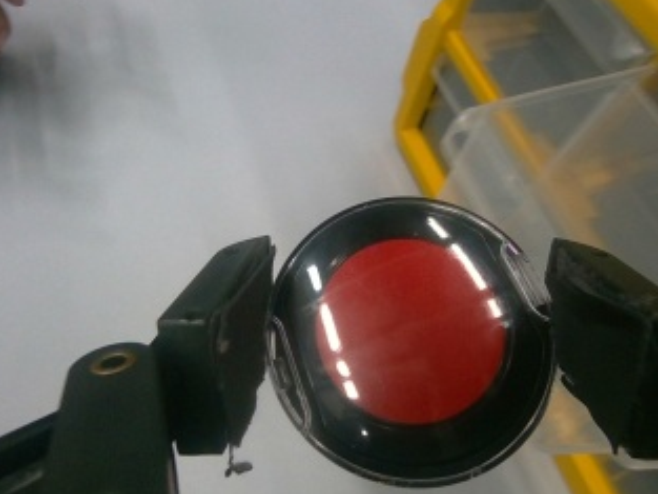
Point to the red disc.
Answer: (413, 341)
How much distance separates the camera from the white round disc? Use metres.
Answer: can't see any white round disc
